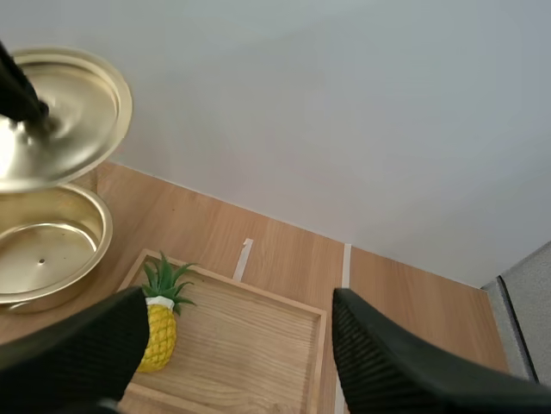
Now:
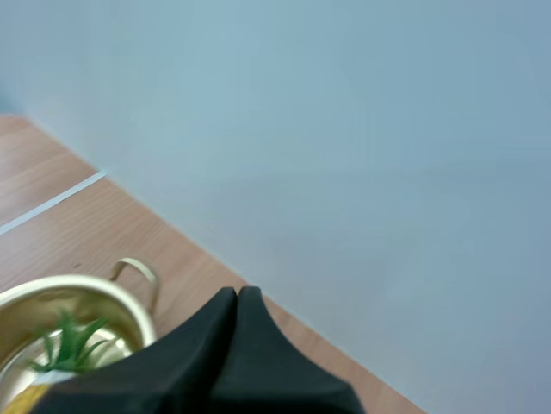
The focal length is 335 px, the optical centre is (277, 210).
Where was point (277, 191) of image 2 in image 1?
[176, 82]
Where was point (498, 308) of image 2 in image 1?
[318, 122]
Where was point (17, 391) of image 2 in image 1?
[7, 266]
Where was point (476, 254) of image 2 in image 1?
[299, 89]
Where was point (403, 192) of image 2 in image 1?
[253, 60]
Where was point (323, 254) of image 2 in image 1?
[216, 123]
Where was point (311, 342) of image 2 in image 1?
[223, 204]
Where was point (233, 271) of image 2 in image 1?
[153, 168]
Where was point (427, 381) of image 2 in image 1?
[300, 198]
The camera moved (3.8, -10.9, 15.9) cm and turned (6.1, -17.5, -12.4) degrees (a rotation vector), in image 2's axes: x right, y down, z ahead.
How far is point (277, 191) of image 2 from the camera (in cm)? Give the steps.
Match in image 1: (176, 82)
Lens distortion: small
With the camera's turn undone = (176, 82) rotated by (-6.1, 17.5, 12.4) degrees = (306, 118)
Shift in y = 118 − 191 = -73 px
Pixels from centre = 118 − 210 = -92 px
Depth = (focal length × move down − pixels from centre × move ahead) / shift = (335 × (-10.9) − (-92) × 15.9) / (-73) = (-3651.5 − (-1462.8)) / (-73) = -2188.7 / (-73) = 30.0 cm
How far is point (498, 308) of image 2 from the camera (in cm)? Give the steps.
Match in image 1: (318, 122)
Lens distortion: small
With the camera's turn undone = (318, 122) rotated by (-6.1, 17.5, 12.4) degrees = (443, 176)
Shift in y = 176 − 308 = -132 px
Pixels from centre = 176 − 210 = -34 px
Depth = (focal length × move down − pixels from centre × move ahead) / shift = (335 × (-10.9) − (-34) × 15.9) / (-132) = (-3651.5 − (-540.6)) / (-132) = -3110.9 / (-132) = 23.6 cm
